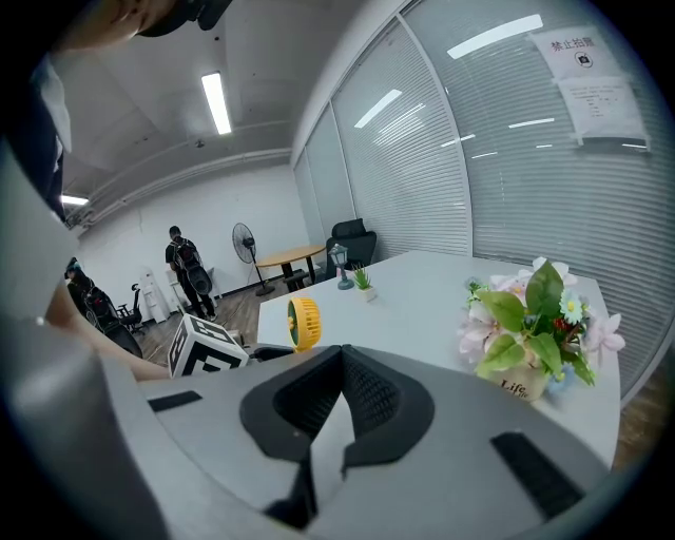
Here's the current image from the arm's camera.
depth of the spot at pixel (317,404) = 0.075 meters
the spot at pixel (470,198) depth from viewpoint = 0.604 meters
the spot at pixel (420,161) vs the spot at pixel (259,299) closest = the spot at pixel (420,161)
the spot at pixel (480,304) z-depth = 0.159 meters
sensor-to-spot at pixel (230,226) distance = 3.009 meters
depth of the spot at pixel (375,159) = 1.072 meters
